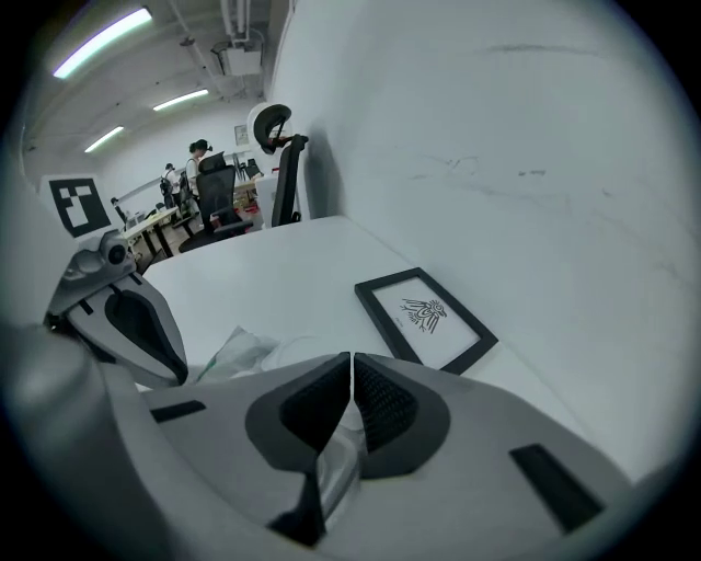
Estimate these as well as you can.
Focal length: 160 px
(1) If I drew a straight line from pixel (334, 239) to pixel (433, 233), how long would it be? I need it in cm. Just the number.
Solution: 21.5
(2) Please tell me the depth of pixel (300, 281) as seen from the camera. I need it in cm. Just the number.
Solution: 25.5
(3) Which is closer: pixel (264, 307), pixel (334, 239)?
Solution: pixel (264, 307)
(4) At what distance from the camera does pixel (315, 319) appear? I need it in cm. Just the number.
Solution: 19.8
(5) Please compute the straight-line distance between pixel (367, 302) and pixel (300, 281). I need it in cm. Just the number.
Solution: 11.7
